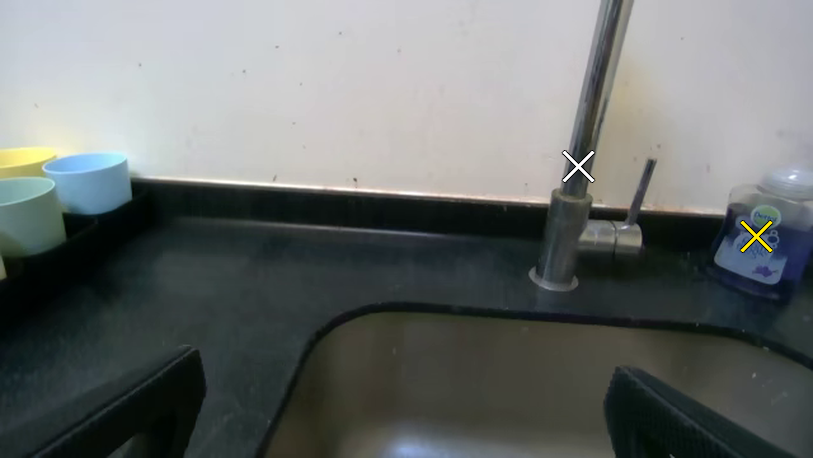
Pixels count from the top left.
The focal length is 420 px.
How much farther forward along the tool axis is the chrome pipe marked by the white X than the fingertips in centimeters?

26.4

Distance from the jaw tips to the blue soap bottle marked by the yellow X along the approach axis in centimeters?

25.9

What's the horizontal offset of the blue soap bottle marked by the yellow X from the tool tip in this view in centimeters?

right by 29.8

